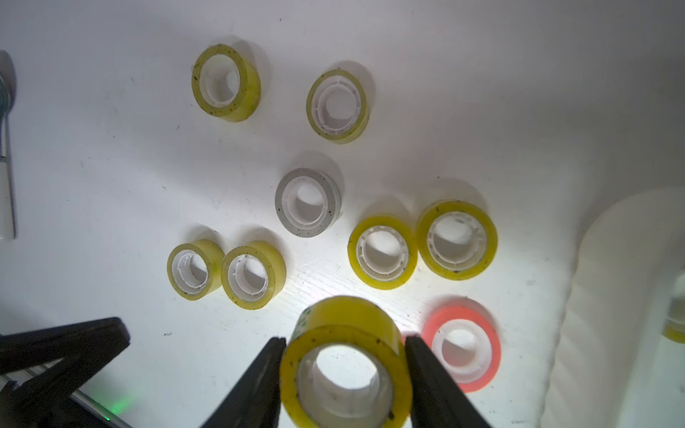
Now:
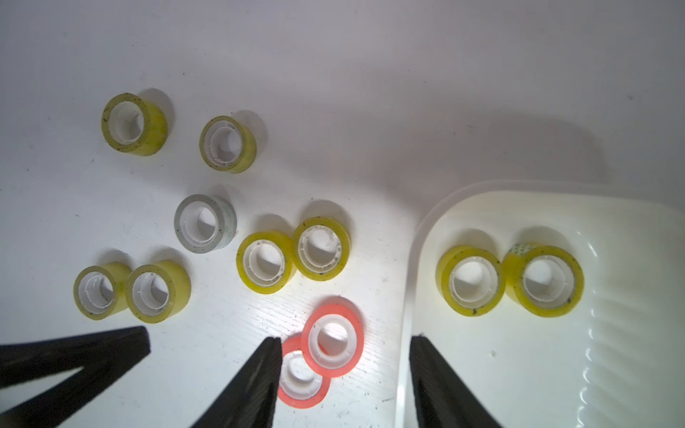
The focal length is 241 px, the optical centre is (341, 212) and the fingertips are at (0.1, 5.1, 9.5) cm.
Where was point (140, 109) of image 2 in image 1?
[235, 64]
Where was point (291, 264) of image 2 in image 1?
[417, 258]
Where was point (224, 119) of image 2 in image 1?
[338, 74]
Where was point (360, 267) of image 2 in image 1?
[499, 265]
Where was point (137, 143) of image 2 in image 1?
[232, 105]
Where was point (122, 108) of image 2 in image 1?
[213, 64]
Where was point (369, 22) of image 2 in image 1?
out of view
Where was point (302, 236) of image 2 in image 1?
[432, 224]
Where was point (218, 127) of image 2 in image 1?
[328, 85]
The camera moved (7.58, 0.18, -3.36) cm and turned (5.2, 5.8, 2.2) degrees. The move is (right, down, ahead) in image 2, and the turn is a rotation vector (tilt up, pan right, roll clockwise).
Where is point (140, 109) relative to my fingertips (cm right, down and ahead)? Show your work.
Same point in image 1: (235, 64)
Lens distortion: small
With the camera's turn undone = (235, 64) rotated by (-5.2, -5.8, -2.2) degrees = (205, 91)
Parallax in x = 205 - 140 = 65 px
Pixels from centre = 205 - 341 = -136 px
Depth = (focal length * move right - pixels from centre * move ahead) / parallax = (241 * 7.58 - (-136) * (-3.36)) / 65 = (1826.78 - 456.96) / 65 = 1369.82 / 65 = 21.1 cm
Right of the camera ~ -17.7 cm
Down from the camera ~ -8.5 cm
From the fingertips = (right, down, depth) - fingertips = (-17.7, -8.5, 21.1) - (0.1, 5.1, 9.5) = (-17.8, -13.6, 11.6) cm
Between the fingers? no
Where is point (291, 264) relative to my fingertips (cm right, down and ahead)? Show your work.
Same point in image 1: (417, 258)
Lens distortion: small
With the camera's turn undone = (417, 258) rotated by (-5.2, -5.8, -2.2) degrees = (394, 277)
Parallax in x = 394 - 291 = 103 px
Pixels from centre = 394 - 341 = 53 px
Depth = (focal length * move right - pixels from centre * move ahead) / parallax = (241 * 7.58 - 53 * (-3.36)) / 103 = (1826.78 - (-178.08)) / 103 = 2004.86 / 103 = 19.5 cm
Right of the camera ~ -4.1 cm
Down from the camera ~ 4.0 cm
From the fingertips = (right, down, depth) - fingertips = (-4.1, 4.0, 19.5) - (0.1, 5.1, 9.5) = (-4.2, -1.1, 10.0) cm
Between the fingers? no
